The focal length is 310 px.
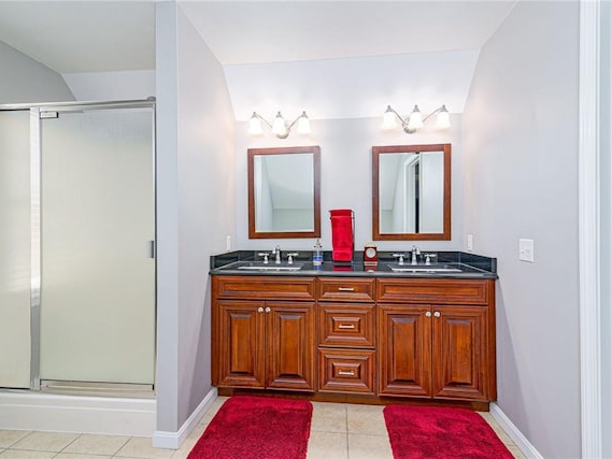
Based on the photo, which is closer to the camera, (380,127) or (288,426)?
(288,426)

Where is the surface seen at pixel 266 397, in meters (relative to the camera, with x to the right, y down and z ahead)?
(-0.28, 1.20, 2.23)

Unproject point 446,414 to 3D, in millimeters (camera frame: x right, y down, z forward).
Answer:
(907, 1190, 2006)

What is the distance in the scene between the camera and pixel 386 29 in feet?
6.76

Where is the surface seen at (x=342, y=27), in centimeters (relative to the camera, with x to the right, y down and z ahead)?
(24, -132, 204)

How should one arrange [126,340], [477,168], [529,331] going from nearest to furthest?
[529,331] < [126,340] < [477,168]

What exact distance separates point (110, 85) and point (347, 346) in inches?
114

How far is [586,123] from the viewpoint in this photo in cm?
123

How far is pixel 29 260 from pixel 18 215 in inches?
11.8

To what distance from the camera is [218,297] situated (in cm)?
222

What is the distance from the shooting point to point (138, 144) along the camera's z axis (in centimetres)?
192

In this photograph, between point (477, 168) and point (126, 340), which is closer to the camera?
point (126, 340)

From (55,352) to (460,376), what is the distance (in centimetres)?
262

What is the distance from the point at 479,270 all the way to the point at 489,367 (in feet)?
2.06

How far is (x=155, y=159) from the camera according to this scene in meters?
1.83

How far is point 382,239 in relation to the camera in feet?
8.76

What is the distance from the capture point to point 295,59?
8.02 feet

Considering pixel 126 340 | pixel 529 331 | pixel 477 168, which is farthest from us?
pixel 477 168

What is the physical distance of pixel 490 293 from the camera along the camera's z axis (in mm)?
2015

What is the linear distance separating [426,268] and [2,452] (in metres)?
2.86

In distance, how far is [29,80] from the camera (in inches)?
93.7

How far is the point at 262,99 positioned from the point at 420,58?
50.8 inches

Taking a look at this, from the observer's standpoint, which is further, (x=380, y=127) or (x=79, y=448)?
(x=380, y=127)
